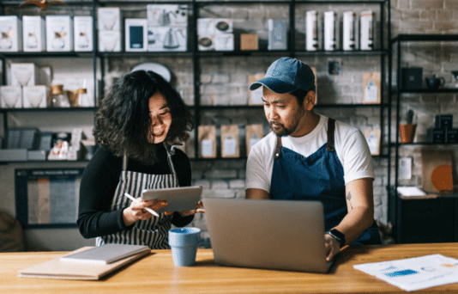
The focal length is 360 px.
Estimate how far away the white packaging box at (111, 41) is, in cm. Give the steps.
Edge pixels: (98, 41), (120, 41)
Real span ≈ 19.1 cm
Span in pixels = 120 - 98 = 22 px
Distance from the camera = focal length * real span / span in pixels = 360 * 19.1 / 22 = 312.5 cm
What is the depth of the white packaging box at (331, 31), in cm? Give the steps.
Edge pixels: (330, 10), (330, 51)
Real span ≈ 34.5 cm
Span in pixels = 51 - 10 = 41 px
Distance from the camera = focal length * real span / span in pixels = 360 * 34.5 / 41 = 302.9 cm
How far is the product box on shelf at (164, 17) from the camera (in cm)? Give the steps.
Edge pixels: (147, 15), (187, 15)
Real span ≈ 34.5 cm
Span in pixels = 187 - 147 = 40 px
Distance from the camera = focal length * real span / span in pixels = 360 * 34.5 / 40 = 310.5 cm
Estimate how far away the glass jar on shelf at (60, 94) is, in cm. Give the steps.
Edge pixels: (60, 84), (60, 107)
Real span ≈ 20.3 cm
Span in pixels = 107 - 84 = 23 px
Distance from the camera = focal length * real span / span in pixels = 360 * 20.3 / 23 = 317.7 cm
